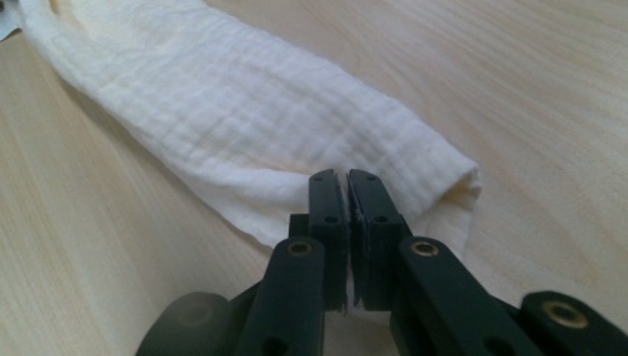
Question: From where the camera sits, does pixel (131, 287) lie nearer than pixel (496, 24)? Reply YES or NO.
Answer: YES

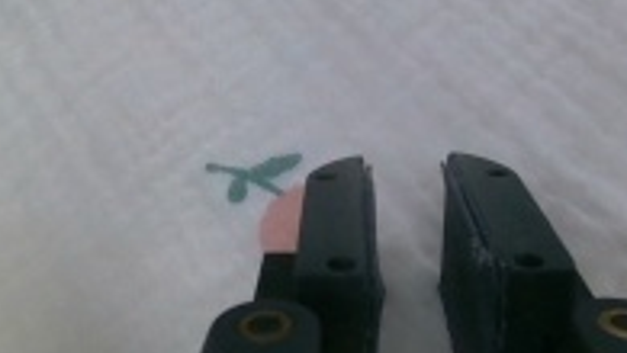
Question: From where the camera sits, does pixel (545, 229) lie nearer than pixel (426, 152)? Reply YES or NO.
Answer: YES

